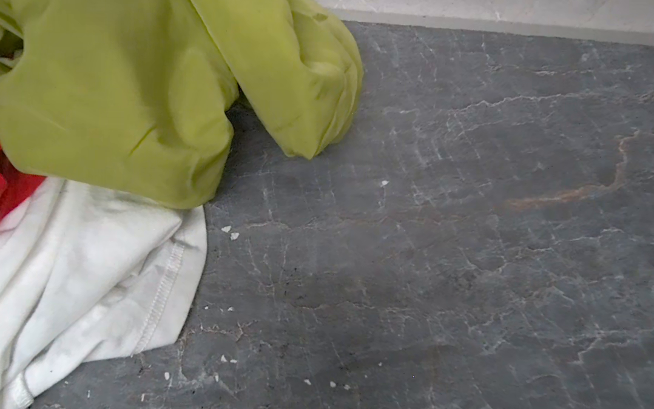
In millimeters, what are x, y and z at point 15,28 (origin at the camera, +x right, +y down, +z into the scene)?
(-173, -90, 218)

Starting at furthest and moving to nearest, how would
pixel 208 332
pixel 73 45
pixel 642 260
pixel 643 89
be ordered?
pixel 643 89 > pixel 642 260 > pixel 208 332 > pixel 73 45

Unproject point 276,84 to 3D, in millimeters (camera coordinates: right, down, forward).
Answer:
(-29, -59, 228)

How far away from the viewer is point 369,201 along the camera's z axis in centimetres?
27.8

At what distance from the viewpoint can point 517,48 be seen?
1.227 feet

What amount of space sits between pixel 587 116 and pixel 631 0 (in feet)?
0.446

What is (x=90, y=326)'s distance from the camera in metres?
0.187

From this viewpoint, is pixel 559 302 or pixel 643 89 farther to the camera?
pixel 643 89

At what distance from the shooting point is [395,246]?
26.1 centimetres

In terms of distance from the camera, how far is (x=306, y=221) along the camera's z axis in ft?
0.869

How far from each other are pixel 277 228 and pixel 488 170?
0.494 feet

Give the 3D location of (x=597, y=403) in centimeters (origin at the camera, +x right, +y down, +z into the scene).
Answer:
(13.9, 9.9, 22.1)

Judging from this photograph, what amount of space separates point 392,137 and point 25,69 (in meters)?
0.225

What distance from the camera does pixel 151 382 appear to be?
0.200 m

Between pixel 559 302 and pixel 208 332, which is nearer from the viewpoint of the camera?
pixel 208 332

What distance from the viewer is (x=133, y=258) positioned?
0.684 feet

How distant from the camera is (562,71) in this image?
14.24 inches

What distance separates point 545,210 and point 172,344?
9.74 inches

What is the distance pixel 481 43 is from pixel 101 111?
308 millimetres

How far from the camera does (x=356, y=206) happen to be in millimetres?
275

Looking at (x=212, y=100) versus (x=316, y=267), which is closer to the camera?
(x=212, y=100)

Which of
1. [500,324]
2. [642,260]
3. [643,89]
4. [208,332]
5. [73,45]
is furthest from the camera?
[643,89]

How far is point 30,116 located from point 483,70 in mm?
318
